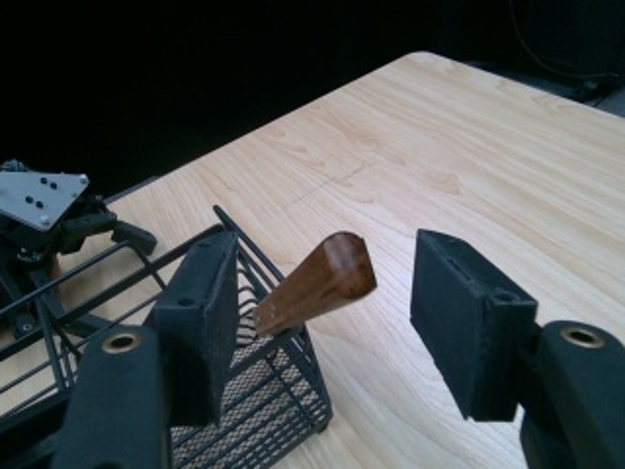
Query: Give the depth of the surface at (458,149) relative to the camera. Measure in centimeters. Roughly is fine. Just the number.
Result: 43
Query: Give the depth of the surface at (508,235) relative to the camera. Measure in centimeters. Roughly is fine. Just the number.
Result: 34
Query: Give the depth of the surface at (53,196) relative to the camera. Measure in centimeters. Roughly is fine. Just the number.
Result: 29
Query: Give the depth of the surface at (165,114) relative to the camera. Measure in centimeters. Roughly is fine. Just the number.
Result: 121
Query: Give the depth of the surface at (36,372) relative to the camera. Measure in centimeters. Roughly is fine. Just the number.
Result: 32
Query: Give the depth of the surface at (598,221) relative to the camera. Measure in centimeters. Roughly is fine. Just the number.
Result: 34
